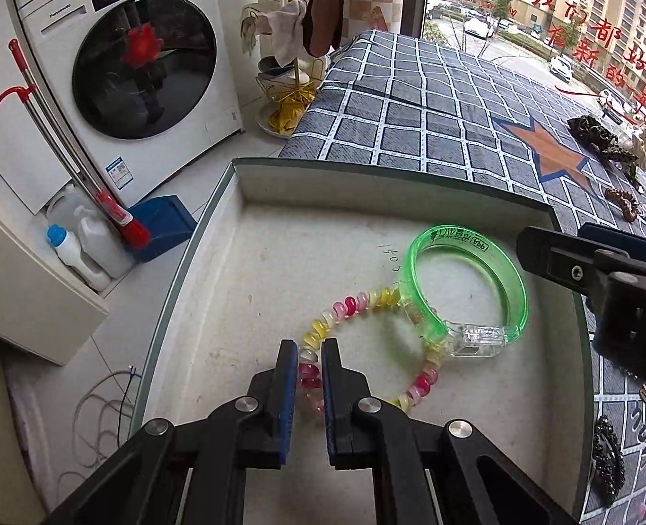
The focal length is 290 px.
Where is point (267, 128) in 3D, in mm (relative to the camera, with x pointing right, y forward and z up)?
(-231, 1137, 574)

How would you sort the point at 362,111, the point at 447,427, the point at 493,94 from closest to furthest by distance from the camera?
the point at 447,427, the point at 362,111, the point at 493,94

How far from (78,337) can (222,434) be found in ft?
3.13

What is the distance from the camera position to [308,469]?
106 mm

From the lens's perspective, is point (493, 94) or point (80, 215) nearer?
point (493, 94)

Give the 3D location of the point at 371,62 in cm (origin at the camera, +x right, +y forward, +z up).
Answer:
(7.1, 33.5, 28.0)

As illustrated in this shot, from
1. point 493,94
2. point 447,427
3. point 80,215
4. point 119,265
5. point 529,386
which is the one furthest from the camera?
point 119,265

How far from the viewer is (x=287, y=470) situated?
0.350 ft

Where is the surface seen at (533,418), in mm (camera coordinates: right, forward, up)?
(117, 112, -83)

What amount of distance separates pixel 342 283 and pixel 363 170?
0.07m

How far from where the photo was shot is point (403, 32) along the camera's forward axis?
0.80 m

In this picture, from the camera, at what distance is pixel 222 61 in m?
0.83

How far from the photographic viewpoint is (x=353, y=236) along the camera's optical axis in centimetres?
17.2

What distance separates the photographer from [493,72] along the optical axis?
0.36 metres

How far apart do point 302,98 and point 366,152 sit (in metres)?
1.05

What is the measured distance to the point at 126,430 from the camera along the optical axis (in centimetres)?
55.8

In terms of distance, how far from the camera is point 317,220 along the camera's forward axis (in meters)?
0.18

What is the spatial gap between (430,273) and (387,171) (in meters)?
0.06

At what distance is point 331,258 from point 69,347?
0.95 metres

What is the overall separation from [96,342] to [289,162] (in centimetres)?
90.5

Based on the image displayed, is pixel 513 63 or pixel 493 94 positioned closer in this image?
pixel 493 94

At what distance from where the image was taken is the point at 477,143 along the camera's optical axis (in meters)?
0.23

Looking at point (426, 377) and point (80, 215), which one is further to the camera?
point (80, 215)
